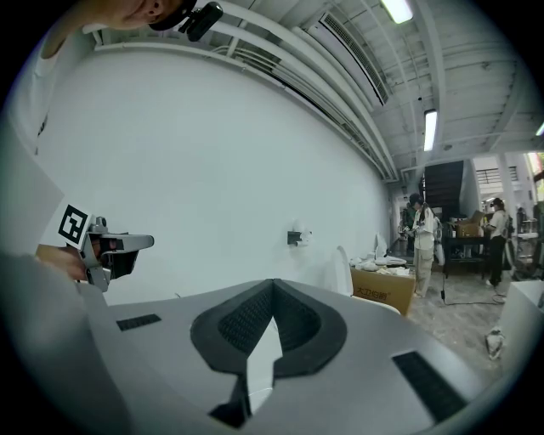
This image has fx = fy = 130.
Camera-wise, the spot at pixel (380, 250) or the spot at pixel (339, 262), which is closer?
Should be the spot at pixel (339, 262).
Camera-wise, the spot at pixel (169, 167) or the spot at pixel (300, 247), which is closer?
Should be the spot at pixel (169, 167).
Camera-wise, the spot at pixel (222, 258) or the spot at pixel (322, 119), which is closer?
Should be the spot at pixel (222, 258).
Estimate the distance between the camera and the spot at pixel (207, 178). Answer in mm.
664 millimetres.
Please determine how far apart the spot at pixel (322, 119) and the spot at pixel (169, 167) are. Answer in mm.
My estimate is 1828 millimetres.
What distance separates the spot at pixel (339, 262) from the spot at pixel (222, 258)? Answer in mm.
Approximately 977 millimetres.
